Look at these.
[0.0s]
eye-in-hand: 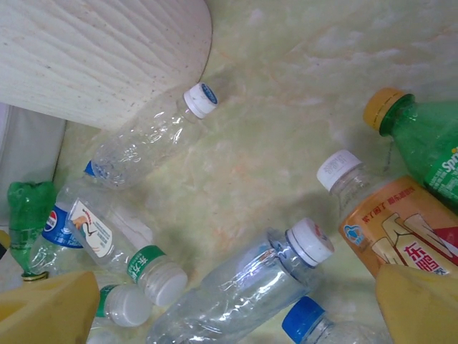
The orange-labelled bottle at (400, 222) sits 4.2in from the gripper's fingertips.
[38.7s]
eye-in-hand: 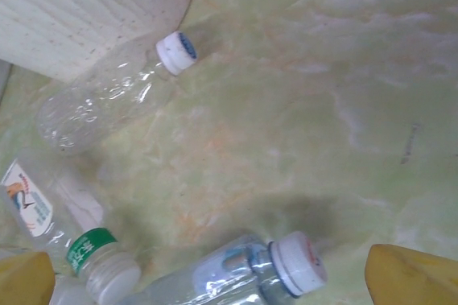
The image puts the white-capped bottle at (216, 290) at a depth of 6.9in.
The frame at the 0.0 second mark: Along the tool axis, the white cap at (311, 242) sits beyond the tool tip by 3.3in.
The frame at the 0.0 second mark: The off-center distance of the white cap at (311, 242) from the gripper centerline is 2.1in right.
